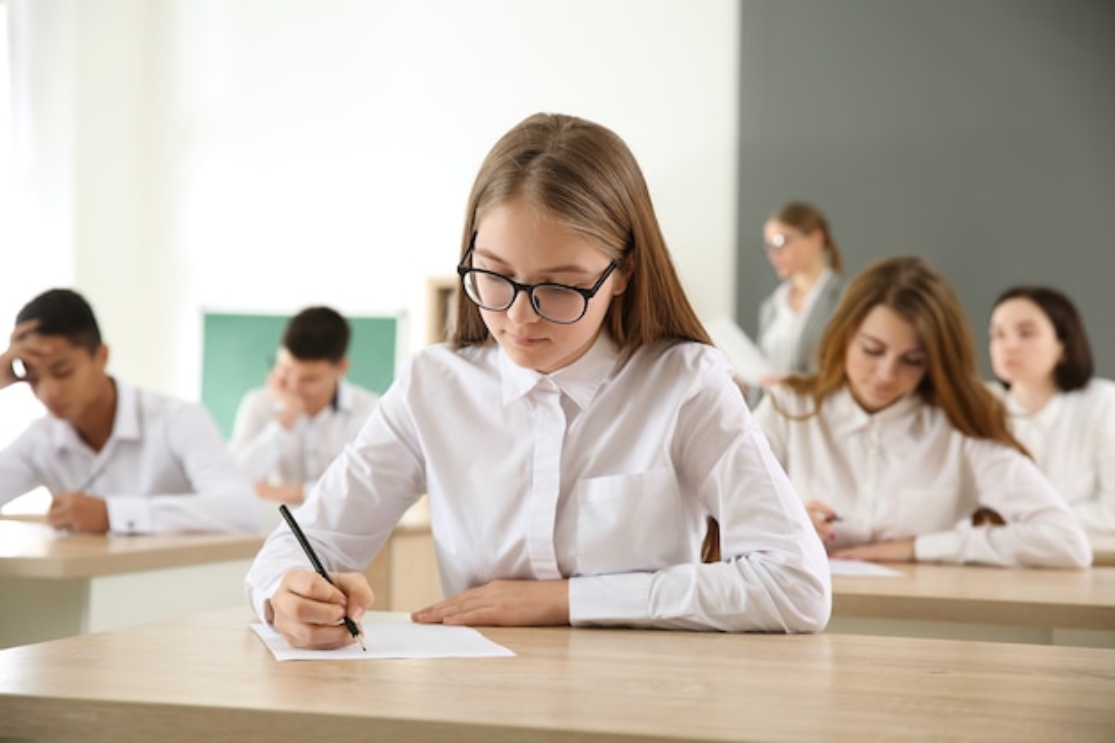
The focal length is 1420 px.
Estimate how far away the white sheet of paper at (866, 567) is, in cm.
263.3
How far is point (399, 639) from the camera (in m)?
1.490
